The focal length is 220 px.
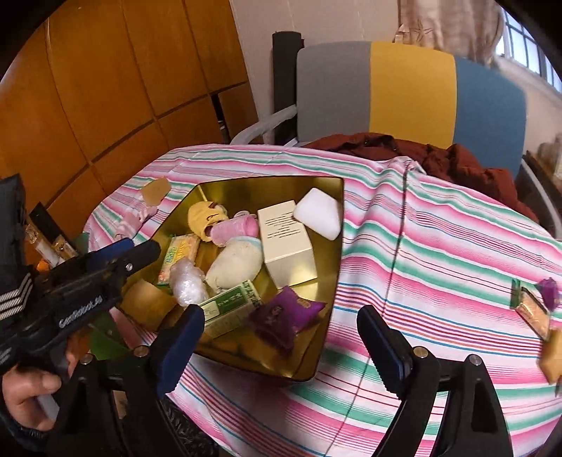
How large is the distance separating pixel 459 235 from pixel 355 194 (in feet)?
0.65

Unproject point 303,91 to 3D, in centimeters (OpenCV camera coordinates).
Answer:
(11.5, -75.7, 85.5)

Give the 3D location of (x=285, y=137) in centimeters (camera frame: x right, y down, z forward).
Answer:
(3.1, -62.9, 113.9)

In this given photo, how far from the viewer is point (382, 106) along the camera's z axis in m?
0.69

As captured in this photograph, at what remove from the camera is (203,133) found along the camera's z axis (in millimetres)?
1068

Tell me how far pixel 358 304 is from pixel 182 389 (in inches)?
8.73

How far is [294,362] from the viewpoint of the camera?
19.4 cm

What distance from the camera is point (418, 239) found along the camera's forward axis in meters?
0.27

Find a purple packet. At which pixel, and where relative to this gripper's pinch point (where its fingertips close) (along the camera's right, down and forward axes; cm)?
(286, 314), offset (0.5, 2.7, 6.6)

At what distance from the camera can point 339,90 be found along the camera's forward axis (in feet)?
2.47

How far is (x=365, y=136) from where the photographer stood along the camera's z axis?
0.58 metres

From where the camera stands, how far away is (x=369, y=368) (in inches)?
6.75

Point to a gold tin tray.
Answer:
(332, 299)

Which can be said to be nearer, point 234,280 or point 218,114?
point 234,280

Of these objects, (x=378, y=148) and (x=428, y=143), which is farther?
(x=428, y=143)

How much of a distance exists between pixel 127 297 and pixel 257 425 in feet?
0.74

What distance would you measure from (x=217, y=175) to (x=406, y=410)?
54.6 centimetres

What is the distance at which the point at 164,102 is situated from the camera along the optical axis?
781mm
